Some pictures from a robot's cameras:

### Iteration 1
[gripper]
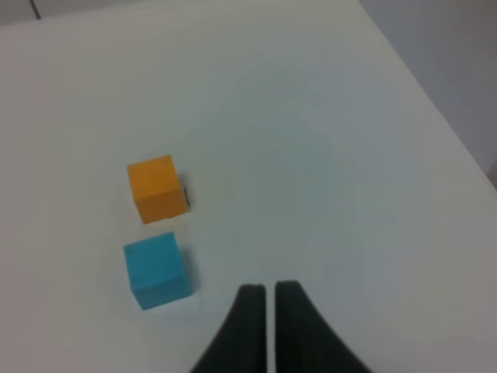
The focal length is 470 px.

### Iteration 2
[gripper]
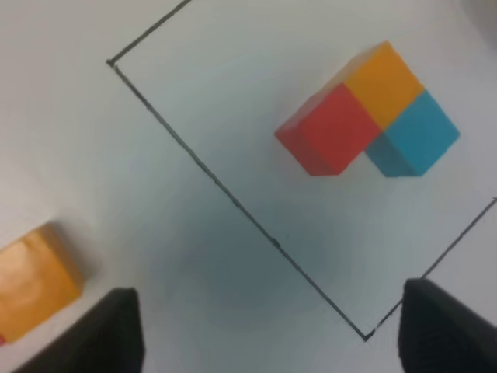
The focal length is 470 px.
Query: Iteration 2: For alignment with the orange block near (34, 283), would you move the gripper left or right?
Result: Left, as far as I can tell.
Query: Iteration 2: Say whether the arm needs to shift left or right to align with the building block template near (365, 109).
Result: I'd say right.
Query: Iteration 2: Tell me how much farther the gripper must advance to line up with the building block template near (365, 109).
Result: 17.0 centimetres in the pointing direction.
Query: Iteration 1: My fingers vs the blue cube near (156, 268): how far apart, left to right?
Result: It's 7.3 centimetres to the left.
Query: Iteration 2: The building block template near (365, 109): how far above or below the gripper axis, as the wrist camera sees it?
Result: 1.3 centimetres up in the tool frame.
